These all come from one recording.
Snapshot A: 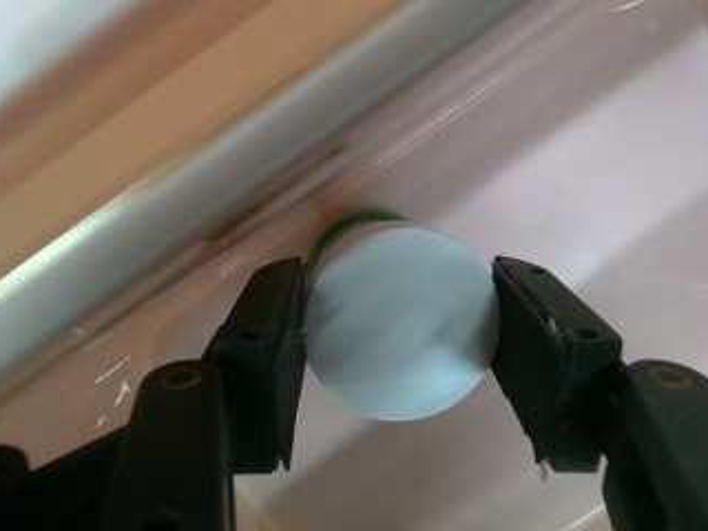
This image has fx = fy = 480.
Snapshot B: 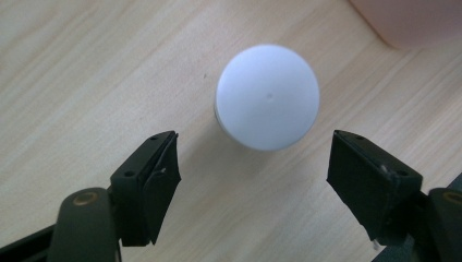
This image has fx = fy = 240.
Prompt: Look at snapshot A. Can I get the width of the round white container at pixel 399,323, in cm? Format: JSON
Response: {"answer_cm": 3.7}

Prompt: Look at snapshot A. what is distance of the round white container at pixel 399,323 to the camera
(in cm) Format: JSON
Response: {"answer_cm": 9.3}

